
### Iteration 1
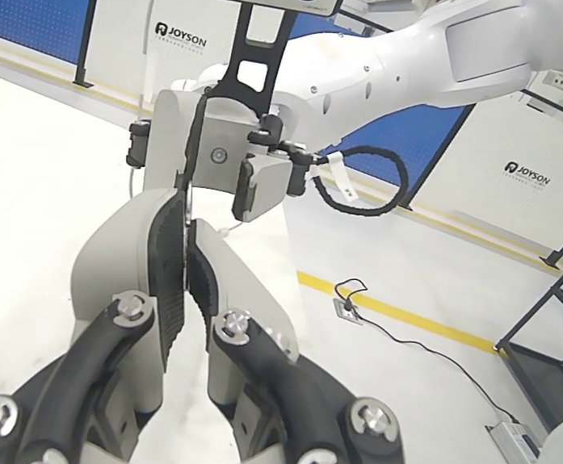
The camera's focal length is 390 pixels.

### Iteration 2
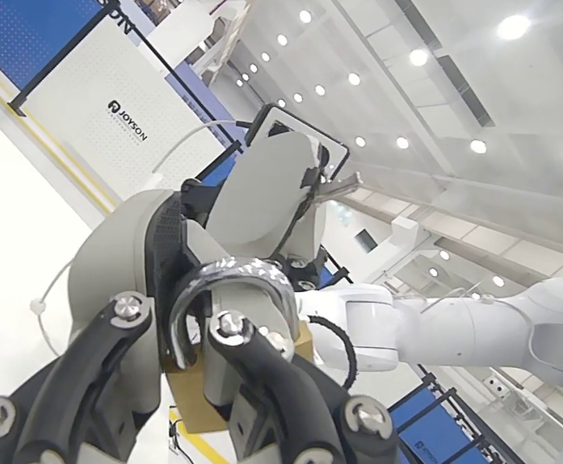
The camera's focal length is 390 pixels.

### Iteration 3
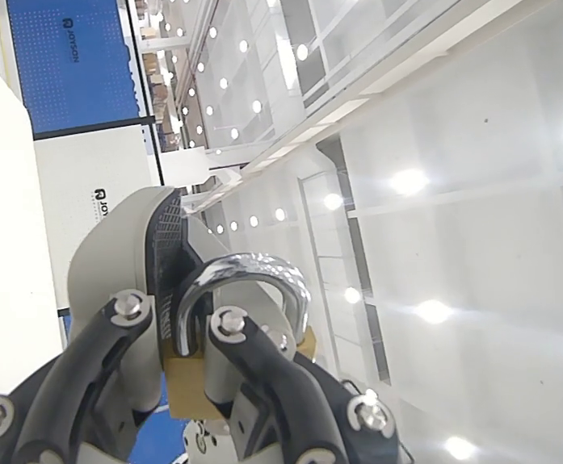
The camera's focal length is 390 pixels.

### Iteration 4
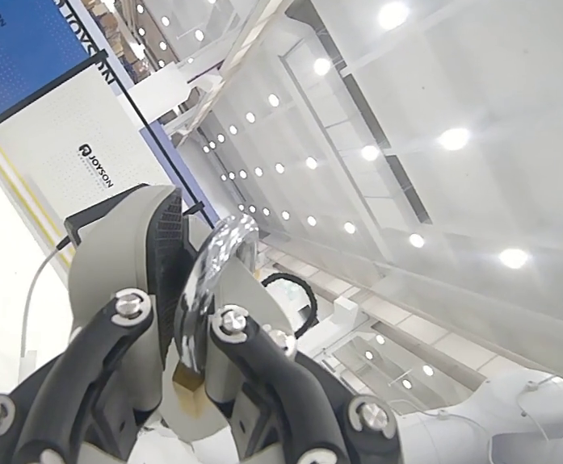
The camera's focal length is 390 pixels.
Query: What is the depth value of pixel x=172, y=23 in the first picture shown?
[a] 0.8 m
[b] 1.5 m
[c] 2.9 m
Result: c
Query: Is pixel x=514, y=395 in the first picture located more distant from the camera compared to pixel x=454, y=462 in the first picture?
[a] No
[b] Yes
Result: b
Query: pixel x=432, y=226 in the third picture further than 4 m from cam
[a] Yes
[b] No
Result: a
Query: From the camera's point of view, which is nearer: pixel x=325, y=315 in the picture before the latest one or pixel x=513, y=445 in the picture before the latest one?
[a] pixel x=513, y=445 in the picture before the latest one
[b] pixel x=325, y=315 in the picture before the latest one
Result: a
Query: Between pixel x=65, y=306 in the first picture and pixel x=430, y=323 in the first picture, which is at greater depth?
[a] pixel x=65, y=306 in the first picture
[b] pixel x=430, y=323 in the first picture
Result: b
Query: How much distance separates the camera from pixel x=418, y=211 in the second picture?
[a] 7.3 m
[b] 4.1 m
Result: a
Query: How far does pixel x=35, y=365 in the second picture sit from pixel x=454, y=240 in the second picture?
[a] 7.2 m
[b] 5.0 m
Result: a
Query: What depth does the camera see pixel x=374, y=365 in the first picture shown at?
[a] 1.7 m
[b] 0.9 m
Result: a
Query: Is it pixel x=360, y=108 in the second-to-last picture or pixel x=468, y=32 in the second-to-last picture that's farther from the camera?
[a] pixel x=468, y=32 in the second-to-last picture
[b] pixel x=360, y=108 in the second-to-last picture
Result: b
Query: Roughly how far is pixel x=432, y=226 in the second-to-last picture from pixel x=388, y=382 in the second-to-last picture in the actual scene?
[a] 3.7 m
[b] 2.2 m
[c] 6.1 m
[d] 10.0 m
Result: a
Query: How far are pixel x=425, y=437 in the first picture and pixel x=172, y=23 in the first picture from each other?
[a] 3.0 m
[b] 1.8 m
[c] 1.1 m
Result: a
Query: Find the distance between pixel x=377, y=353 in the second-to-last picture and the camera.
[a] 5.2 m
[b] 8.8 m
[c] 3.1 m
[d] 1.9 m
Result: b
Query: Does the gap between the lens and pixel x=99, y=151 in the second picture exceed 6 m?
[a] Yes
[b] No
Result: b
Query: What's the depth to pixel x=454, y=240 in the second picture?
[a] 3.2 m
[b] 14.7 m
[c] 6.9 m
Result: c
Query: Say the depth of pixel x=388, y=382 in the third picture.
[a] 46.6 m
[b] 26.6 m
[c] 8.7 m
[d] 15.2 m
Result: c
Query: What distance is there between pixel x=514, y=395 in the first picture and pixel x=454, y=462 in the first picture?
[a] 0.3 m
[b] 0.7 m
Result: b
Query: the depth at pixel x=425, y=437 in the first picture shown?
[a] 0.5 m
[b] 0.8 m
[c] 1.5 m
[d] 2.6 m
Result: c
